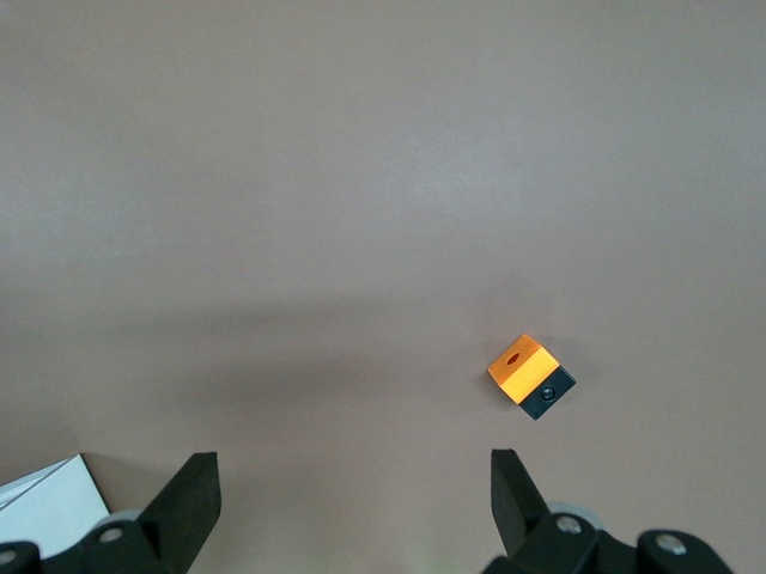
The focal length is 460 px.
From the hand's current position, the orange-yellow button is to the right.
